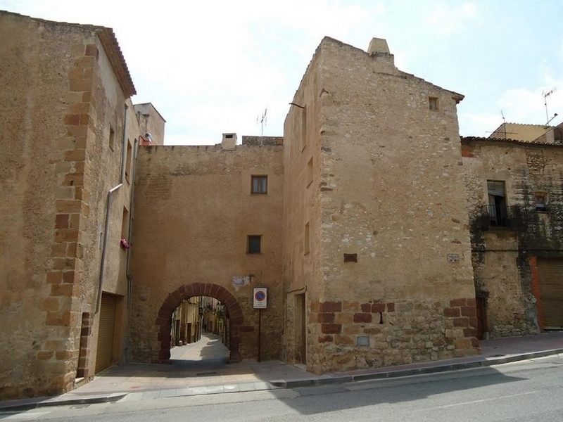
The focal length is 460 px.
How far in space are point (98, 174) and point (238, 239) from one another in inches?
224

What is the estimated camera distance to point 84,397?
26.8 feet

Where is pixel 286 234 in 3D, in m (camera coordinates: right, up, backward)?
(0.15, -0.77, -15.09)

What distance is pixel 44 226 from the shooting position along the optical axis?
9016 mm

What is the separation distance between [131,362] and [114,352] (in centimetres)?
104

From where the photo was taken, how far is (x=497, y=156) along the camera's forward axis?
16281 millimetres

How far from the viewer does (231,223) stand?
15.3 meters

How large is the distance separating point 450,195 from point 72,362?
962cm

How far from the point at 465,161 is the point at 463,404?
11.0m

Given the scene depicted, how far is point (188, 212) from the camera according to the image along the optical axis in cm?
1538

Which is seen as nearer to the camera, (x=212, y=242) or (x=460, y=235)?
(x=460, y=235)

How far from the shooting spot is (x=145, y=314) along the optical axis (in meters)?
14.5

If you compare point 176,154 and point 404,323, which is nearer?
point 404,323

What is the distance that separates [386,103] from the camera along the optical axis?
39.6 feet

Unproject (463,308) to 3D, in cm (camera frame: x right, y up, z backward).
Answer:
(452, -242, -1148)

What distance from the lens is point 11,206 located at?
29.5 feet

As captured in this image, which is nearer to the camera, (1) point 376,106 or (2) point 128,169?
(1) point 376,106

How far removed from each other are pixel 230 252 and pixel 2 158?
748 centimetres

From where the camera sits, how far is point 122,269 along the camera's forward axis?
45.2 feet

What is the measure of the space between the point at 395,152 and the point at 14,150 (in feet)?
28.4

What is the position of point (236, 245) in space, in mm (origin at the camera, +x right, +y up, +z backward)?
(-1468, -1144, -15172)
